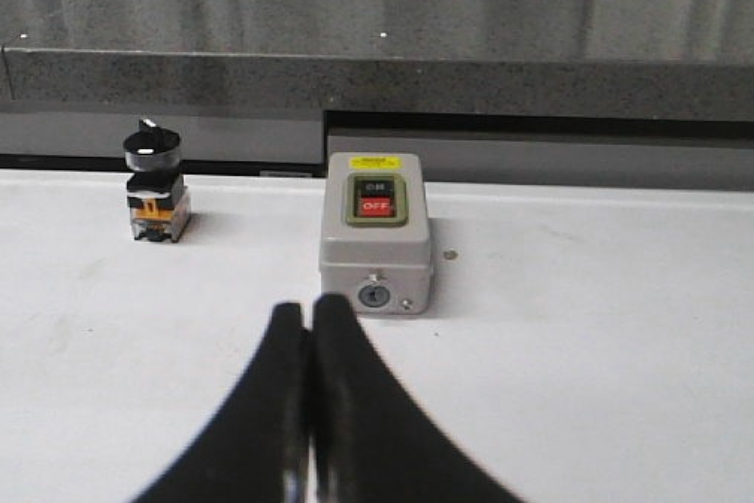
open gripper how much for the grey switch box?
~6 centimeters

